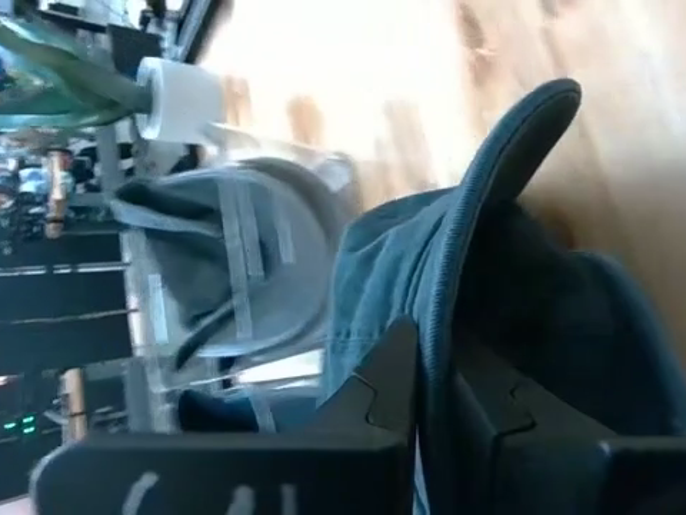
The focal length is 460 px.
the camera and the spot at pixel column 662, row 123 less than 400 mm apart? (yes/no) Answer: Yes.
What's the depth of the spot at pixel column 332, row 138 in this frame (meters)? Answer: The camera is 0.400 m from the spot at pixel column 332, row 138.
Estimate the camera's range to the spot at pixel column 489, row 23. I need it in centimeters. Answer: Roughly 25.9 cm from the viewpoint.
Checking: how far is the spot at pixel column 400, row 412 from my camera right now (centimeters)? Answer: 6.2 cm or so.
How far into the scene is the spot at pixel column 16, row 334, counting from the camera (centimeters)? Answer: 368.5 cm.
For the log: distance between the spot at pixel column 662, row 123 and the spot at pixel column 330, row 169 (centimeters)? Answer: They're about 24.2 cm apart.
